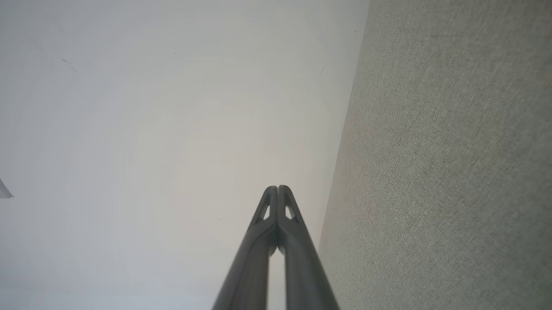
### Depth to the spot at column 497, row 169, please.
11.5 cm

### i need the depth for the spot at column 211, row 146
60.8 cm

### So how far away from us is the spot at column 211, row 117 in this picture?
56.8 cm

### Looking at this photo, is the spot at column 190, row 52 farther from the camera than the spot at column 493, row 51?
yes

### Looking at this photo, what's the depth of the spot at column 294, row 11?
46.4 cm

### Please tell me the depth of the spot at column 216, row 15 as seen from the camera.
45.7 cm

### For the log: distance between the spot at column 294, row 11 and the spot at column 211, row 146?
39.6 cm

